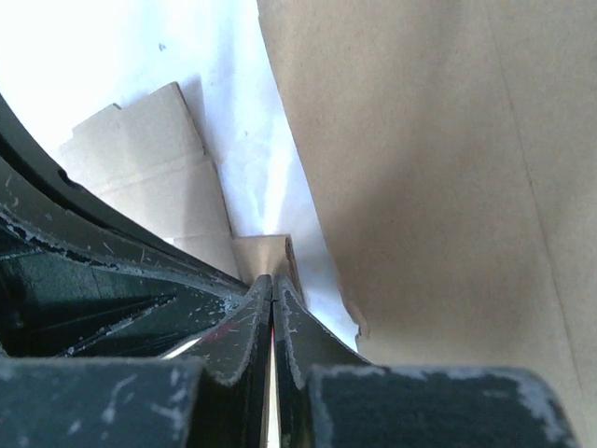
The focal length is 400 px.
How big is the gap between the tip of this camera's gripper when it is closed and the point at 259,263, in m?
0.012

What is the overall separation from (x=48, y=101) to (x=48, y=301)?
0.570 ft

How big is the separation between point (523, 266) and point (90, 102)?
208 mm

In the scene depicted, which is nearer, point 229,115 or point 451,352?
point 451,352

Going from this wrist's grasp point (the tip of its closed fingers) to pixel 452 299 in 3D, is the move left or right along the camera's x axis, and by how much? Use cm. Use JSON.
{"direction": "right", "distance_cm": 5.2}

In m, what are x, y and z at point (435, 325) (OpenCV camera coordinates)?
(0.040, 0.030, 0.120)

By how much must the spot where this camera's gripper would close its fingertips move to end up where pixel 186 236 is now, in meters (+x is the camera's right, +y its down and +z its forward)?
(-0.043, -0.016, 0.035)

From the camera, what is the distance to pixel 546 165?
94mm

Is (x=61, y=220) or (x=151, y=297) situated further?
(x=151, y=297)

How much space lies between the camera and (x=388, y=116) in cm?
11.3

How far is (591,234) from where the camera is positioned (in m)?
0.092

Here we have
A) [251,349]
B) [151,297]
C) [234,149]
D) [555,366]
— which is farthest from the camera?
[234,149]

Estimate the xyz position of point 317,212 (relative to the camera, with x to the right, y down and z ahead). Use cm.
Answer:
(0.6, -0.4, 13.7)

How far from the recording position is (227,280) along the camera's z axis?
15.2cm

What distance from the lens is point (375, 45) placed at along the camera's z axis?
111mm

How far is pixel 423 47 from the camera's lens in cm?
10.3

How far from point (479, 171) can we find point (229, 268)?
106mm

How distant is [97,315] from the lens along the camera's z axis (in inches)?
4.85

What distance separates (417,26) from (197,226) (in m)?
0.117

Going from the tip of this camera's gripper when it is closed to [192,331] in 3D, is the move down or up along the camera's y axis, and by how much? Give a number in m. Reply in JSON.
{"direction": "down", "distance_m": 0.018}

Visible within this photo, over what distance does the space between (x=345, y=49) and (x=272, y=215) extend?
62 millimetres

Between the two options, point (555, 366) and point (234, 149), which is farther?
point (234, 149)

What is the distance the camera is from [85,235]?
109 mm

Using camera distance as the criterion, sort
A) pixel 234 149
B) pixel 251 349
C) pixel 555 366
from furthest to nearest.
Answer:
1. pixel 234 149
2. pixel 555 366
3. pixel 251 349

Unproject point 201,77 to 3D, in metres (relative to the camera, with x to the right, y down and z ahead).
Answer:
(-0.037, -0.056, 0.154)

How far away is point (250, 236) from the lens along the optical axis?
159 mm

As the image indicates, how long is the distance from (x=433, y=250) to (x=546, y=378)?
43 millimetres
